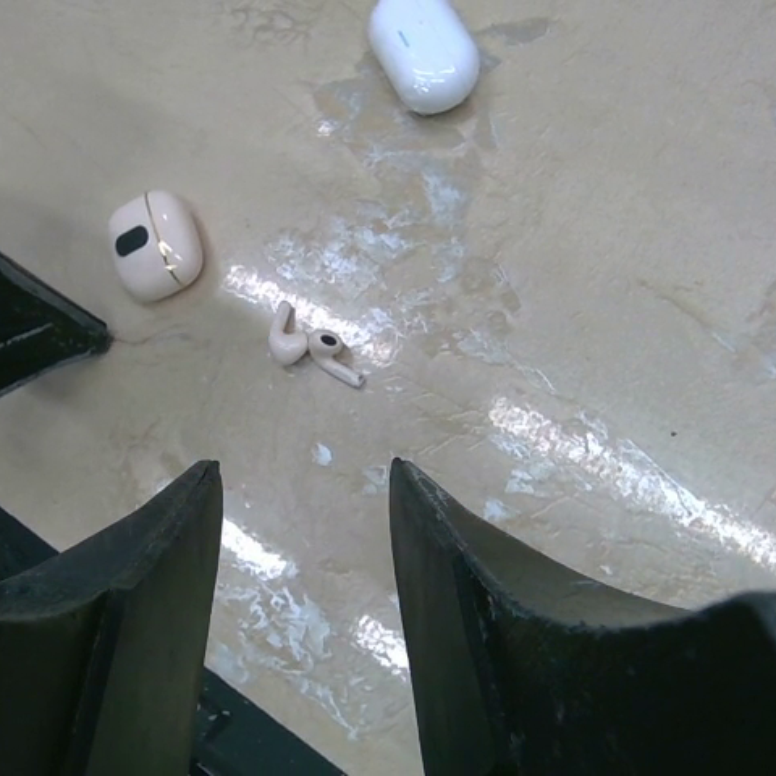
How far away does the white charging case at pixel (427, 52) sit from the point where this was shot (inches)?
roughly 11.2 inches
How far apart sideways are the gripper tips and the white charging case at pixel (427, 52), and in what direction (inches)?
right by 2.1 inches
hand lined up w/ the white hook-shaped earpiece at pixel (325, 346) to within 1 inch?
no
